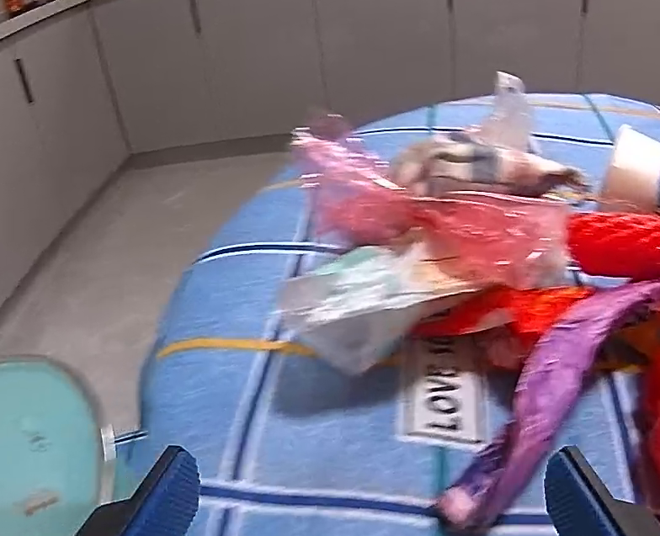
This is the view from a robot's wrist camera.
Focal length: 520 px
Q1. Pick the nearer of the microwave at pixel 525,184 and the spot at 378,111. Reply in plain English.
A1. This photo doesn't show any microwave.

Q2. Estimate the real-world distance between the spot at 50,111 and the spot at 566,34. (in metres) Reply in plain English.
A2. The distance is about 1.66 meters.

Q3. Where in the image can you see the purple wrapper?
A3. 548,387

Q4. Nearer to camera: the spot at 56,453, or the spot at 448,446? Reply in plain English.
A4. The spot at 448,446 is nearer.

